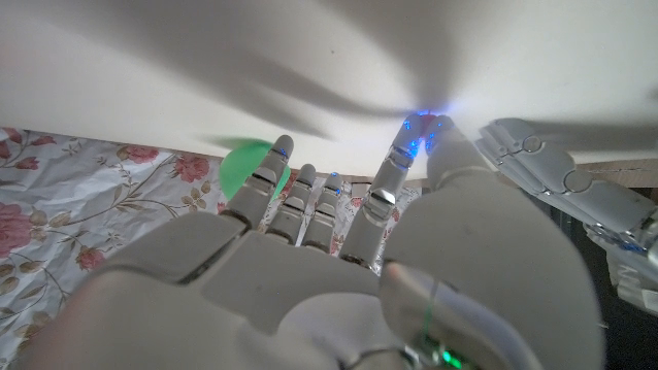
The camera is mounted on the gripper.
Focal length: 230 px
Distance of the spot at <179, 249> from the lens?
Roughly 6.1 centimeters.

What distance is the spot at <206, 103> from the camera at?
Roughly 16.1 centimeters.

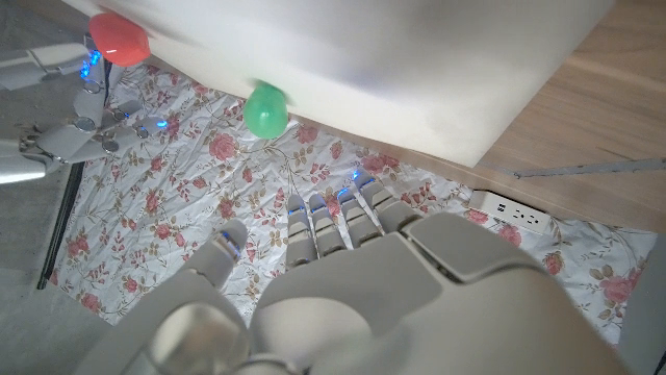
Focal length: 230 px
Distance of the white power strip at <505, 211> from the lens?
Roughly 51.6 centimeters.

What distance is the spot at <404, 126> from the camera at?
Roughly 28.1 centimeters.

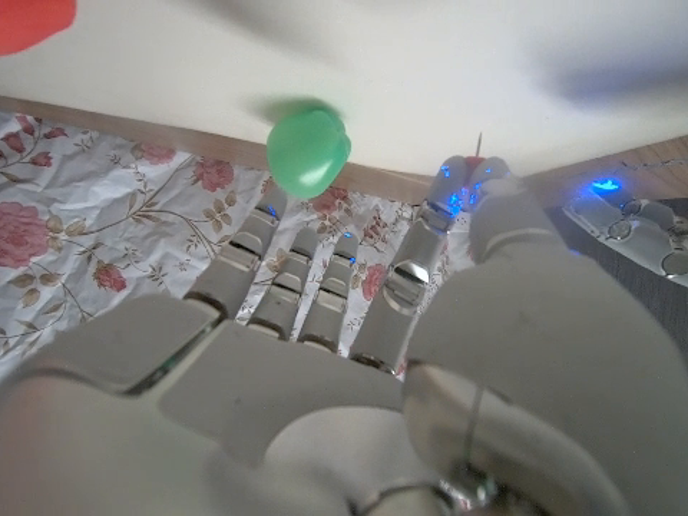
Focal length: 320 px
Distance of the spot at <579, 465> from the lens?
Roughly 4.1 centimeters.

What distance is the pin at <479, 142> from the camera at?
Roughly 33.6 centimeters.

